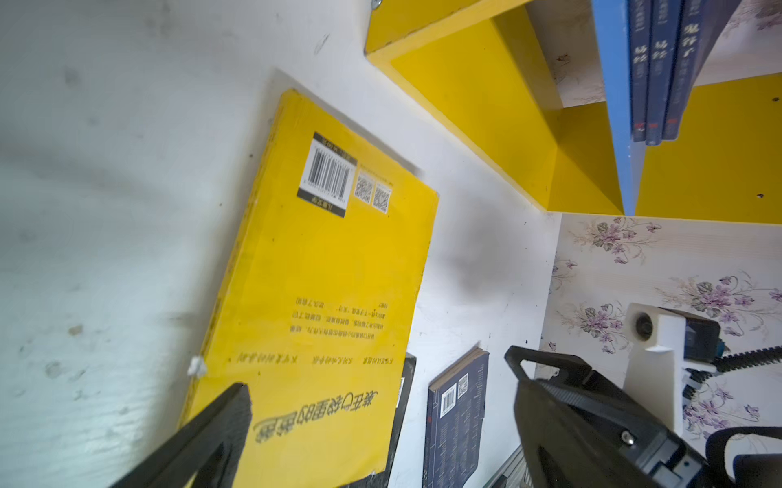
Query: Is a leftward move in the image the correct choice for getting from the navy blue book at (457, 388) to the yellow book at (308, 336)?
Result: Yes
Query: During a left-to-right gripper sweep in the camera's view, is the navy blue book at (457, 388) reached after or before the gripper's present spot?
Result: After
